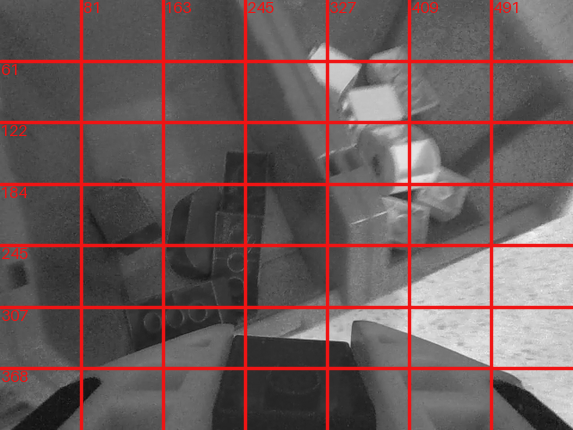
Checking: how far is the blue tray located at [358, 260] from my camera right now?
Roughly 17 cm.

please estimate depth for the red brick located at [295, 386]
Roughly 7 cm.

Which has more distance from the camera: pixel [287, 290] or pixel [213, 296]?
Pixel [287, 290].

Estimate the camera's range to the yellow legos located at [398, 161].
Roughly 24 cm.

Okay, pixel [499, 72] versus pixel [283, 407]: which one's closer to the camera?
Pixel [283, 407].

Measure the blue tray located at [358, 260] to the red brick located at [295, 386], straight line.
Roughly 11 cm.

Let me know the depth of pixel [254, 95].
Roughly 24 cm.

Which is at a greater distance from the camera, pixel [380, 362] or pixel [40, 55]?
Pixel [40, 55].

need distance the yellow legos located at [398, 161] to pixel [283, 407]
Roughly 21 cm.

